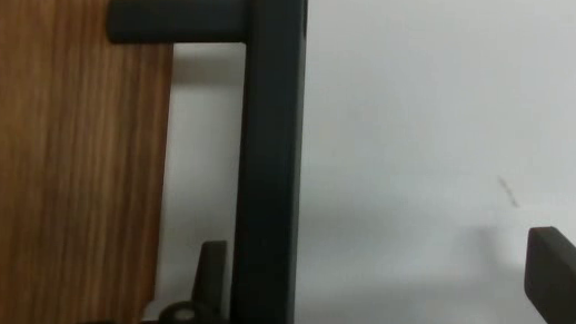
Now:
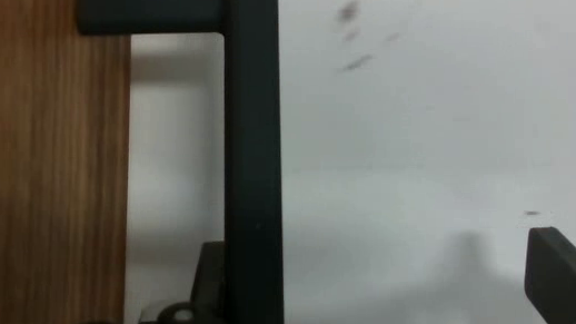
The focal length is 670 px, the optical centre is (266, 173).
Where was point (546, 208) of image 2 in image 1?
out of view
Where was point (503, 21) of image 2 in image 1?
out of view
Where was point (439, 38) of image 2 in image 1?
out of view
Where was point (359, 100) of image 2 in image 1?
out of view
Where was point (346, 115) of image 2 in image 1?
out of view
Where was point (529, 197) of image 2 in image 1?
out of view
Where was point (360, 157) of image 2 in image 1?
out of view
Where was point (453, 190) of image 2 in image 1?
out of view
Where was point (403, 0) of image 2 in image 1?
out of view
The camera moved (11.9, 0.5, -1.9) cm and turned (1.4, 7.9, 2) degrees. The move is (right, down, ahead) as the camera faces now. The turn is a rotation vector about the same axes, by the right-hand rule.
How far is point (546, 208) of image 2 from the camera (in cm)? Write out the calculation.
Match in image 1: out of view, so can't triangulate
Depth by eye ≈ 21.8 cm
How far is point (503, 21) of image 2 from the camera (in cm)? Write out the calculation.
Match in image 1: out of view, so can't triangulate
Depth by eye ≈ 23.2 cm
